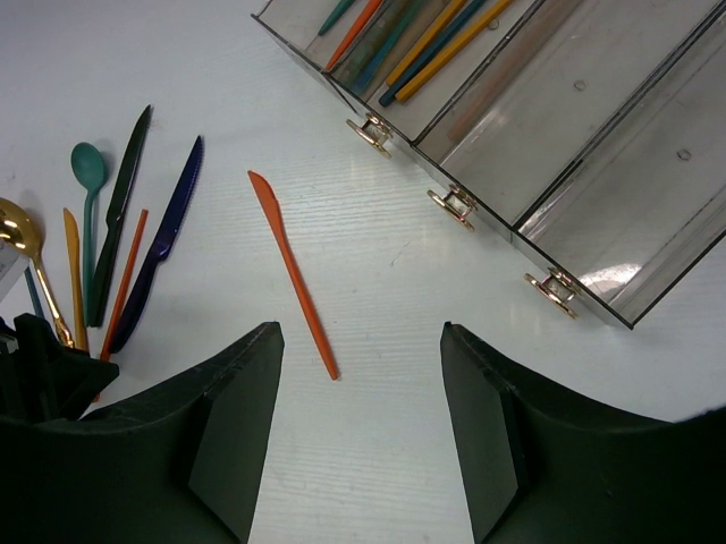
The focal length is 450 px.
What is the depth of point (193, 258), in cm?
39.3
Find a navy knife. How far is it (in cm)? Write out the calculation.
Position in the image: (160, 249)
Edges: (115, 353), (204, 147)
Span in the image = sqrt((204 - 115)^2 + (353 - 147)^2) = 224 px
Actual span ≈ 20.6 cm
Depth = focal length * actual span / span in the image = 450 * 20.6 / 224 = 41.4 cm
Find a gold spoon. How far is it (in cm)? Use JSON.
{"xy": [18, 231], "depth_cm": 44.2}
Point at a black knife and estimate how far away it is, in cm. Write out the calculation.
Position in the image: (132, 158)
Edges: (90, 326), (140, 115)
Span in the image = sqrt((140 - 90)^2 + (326 - 115)^2) = 217 px
Actual span ≈ 20.5 cm
Depth = focal length * actual span / span in the image = 450 * 20.5 / 217 = 42.5 cm
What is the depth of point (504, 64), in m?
0.30
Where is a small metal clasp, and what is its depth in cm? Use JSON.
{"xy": [558, 288], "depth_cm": 26.6}
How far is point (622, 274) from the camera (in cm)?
28.3
